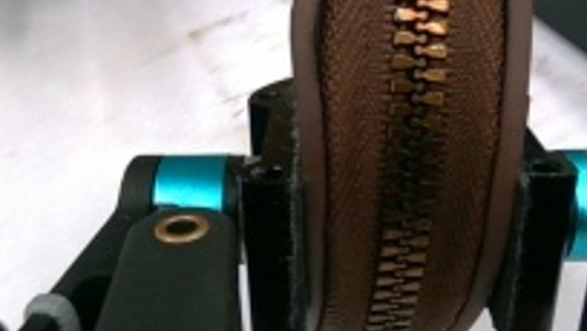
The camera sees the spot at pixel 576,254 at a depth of 3.5 inches.
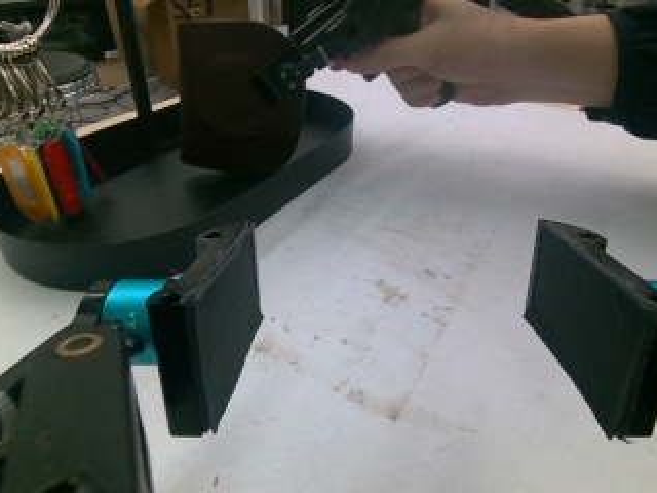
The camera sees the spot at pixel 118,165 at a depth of 14.3 inches.
